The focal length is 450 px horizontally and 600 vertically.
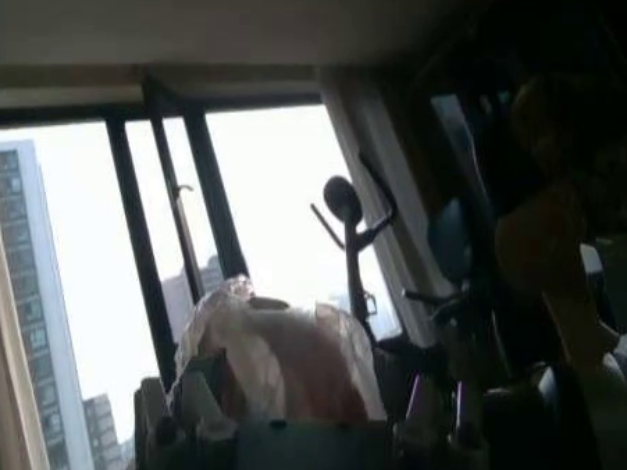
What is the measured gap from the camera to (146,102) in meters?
2.840

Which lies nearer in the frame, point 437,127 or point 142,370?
point 142,370

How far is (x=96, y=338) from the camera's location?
2488mm

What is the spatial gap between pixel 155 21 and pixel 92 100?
68.0 centimetres

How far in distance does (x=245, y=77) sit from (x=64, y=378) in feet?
6.626

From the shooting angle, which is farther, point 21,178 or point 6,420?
point 21,178

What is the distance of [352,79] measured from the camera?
161.86 inches

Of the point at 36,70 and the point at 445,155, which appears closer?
the point at 36,70

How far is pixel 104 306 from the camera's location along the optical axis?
2.569m

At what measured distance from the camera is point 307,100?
3.973 m

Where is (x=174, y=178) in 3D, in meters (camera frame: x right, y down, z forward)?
(-0.879, -0.267, 2.766)

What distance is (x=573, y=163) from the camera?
1.402 meters

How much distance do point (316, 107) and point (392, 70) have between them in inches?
35.13

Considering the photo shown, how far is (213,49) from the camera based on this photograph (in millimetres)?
2992

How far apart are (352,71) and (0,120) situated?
2.814 m

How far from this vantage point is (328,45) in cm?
353.3

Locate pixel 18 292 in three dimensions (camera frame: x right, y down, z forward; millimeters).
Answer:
(-1605, 236, 2325)
